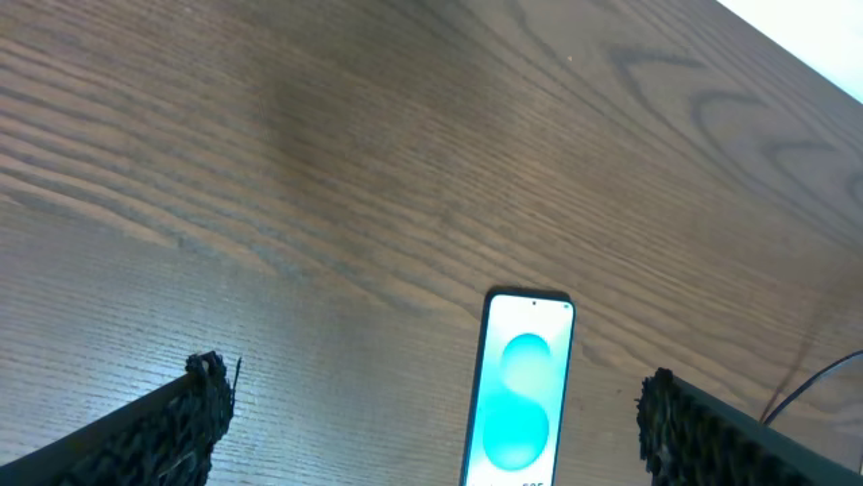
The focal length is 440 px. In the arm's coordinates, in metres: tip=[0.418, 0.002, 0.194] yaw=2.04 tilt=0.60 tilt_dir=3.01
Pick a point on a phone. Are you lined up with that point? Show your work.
Phone: at (529, 316)
Going straight down, the gripper lands at: (320, 304)
Offset right in the image ≈ 0.149 m
Offset up in the image ≈ -0.012 m
Image right, in the arm's axes = (cos(yaw), sin(yaw)) = (cos(2.04), sin(2.04)) = (-0.452, 0.892)
Image up, in the arm's axes = (-sin(yaw), cos(yaw)) = (-0.892, -0.452)
Move = offset right × image right + offset up × image up = 0.149 × (-0.452, 0.892) + (-0.012) × (-0.892, -0.452) = (-0.057, 0.138) m
Goal = tip + move = (0.418, 0.002) + (-0.057, 0.138) = (0.361, 0.140) m
Distance to move = √((-0.057)² + 0.138²) = 0.149 m
Lined up (within 0.02 m)? 0.149 ≥ 0.02, so no
